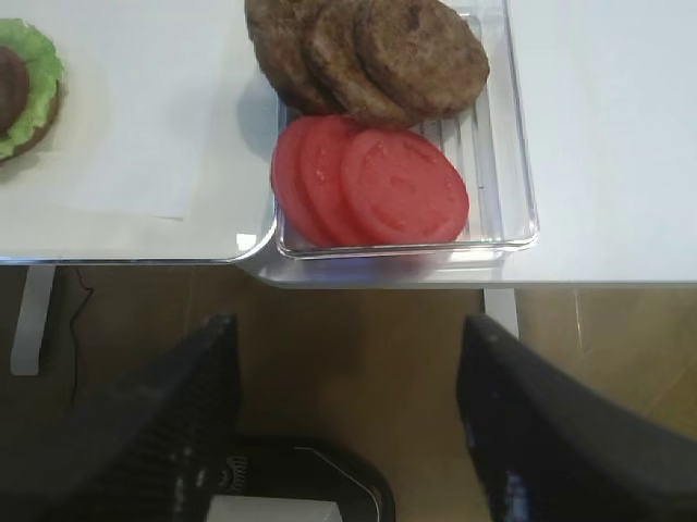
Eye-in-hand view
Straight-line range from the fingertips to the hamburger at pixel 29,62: three hundred thirty-eight millimetres.
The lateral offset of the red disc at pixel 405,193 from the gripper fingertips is thirty-two millimetres right.
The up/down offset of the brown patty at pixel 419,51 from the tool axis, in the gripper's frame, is fifty-nine millimetres up.
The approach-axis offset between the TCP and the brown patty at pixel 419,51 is two hundred nineteen millimetres.
